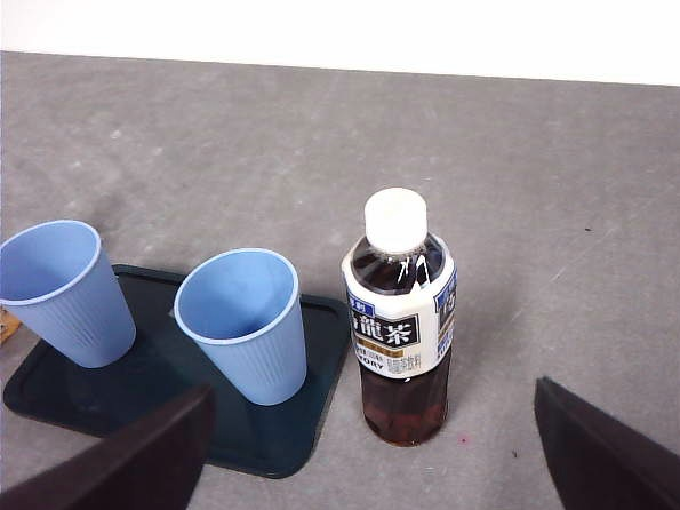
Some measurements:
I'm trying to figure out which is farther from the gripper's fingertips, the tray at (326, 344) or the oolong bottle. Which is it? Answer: tray
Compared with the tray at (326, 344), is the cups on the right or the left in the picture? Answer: left
